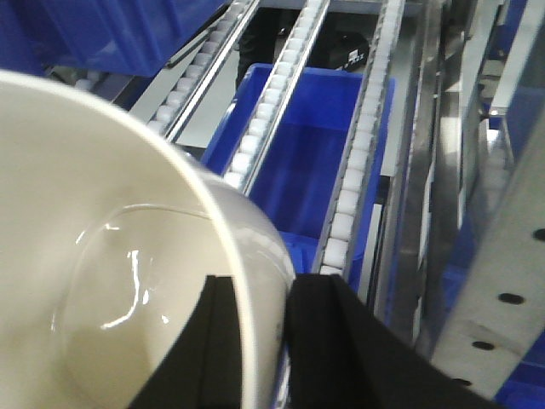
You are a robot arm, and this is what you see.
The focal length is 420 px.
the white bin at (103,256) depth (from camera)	16.7 cm
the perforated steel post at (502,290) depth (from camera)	24.8 cm
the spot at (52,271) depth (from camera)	16.0 cm
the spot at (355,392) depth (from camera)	7.5 cm
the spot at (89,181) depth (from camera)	15.0 cm
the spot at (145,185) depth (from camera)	15.2 cm
